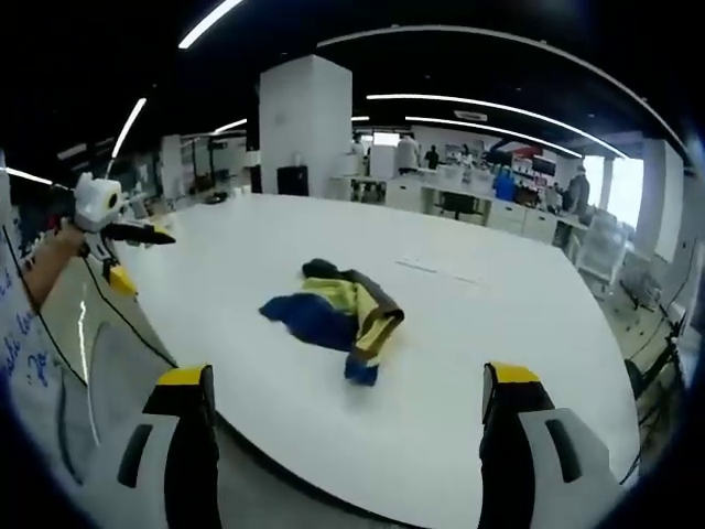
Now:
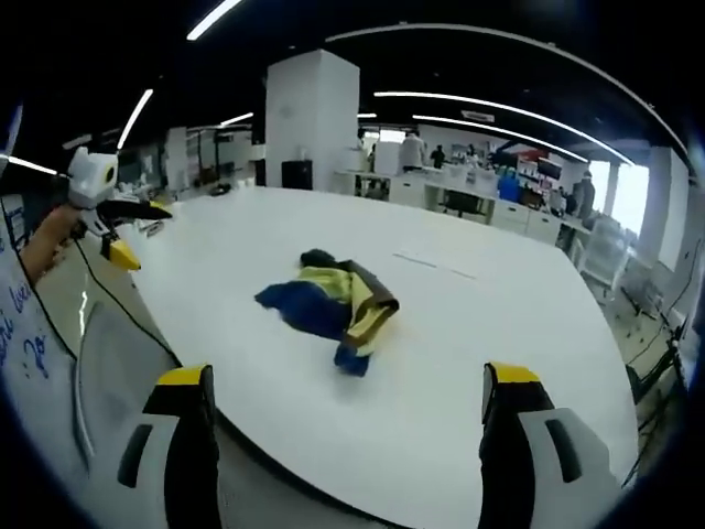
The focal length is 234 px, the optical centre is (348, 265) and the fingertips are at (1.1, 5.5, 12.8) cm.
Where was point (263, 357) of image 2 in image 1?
[272, 371]
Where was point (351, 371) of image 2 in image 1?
[361, 382]
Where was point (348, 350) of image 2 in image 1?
[358, 362]
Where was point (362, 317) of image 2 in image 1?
[369, 329]
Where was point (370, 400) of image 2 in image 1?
[377, 410]
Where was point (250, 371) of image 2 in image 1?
[260, 385]
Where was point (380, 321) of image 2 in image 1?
[387, 331]
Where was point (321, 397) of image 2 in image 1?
[330, 408]
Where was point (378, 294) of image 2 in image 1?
[383, 305]
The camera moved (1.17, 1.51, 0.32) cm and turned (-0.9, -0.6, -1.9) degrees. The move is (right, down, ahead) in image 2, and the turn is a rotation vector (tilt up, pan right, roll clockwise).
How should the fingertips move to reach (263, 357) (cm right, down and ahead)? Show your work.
Same point in image 1: (272, 371)
Lens distortion: too large to triangulate
Depth by eye ≈ 32.6 cm
Right of the camera ≈ -13.1 cm
Down from the camera ≈ 14.4 cm
Offset = (right, down, depth) − fingertips = (-13.1, 14.4, 32.6) − (1.1, 5.5, 12.8) = (-14.2, 8.9, 19.8) cm
Would the fingertips close on that exact spot? no
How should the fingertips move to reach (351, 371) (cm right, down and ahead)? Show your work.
Same point in image 1: (361, 382)
Lens distortion: small
Corrected for the turn = (361, 382) rotated by (0.9, 0.6, 1.9) degrees = (360, 378)
Shift in x = 360 − 351 = 9 px, too small to triangulate
Depth by eye ≈ 29.7 cm
Right of the camera ≈ 0.5 cm
Down from the camera ≈ 14.7 cm
Offset = (right, down, depth) − fingertips = (0.5, 14.7, 29.7) − (1.1, 5.5, 12.8) = (-0.6, 9.2, 16.9) cm
Would the fingertips close on that exact spot? no
